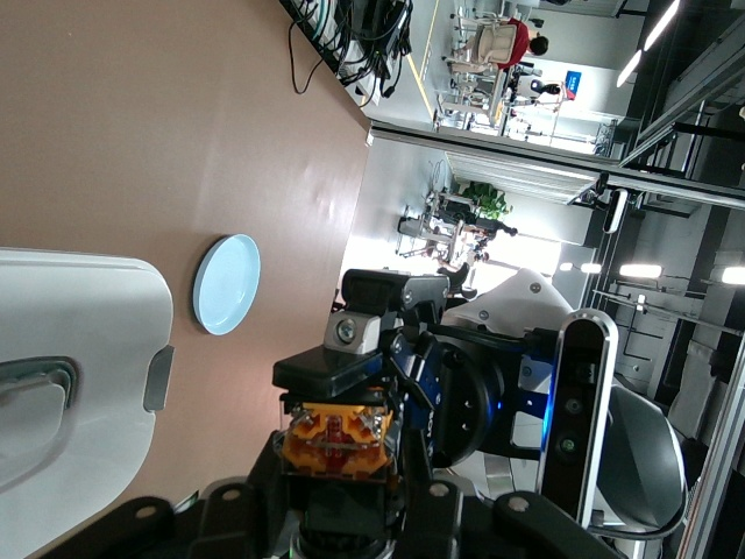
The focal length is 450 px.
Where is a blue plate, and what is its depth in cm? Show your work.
Position in the image: (226, 284)
Edge pixels: (209, 332), (242, 234)
Span in pixels = sqrt((242 - 209)^2 + (332 - 234)^2) = 103 px
Physical span: about 18.5 cm
Distance from the camera = focal length * physical span / span in pixels = 450 * 18.5 / 103 = 80.8 cm
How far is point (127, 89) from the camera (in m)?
0.515
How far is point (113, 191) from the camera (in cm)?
53.3
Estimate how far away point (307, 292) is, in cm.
123.0
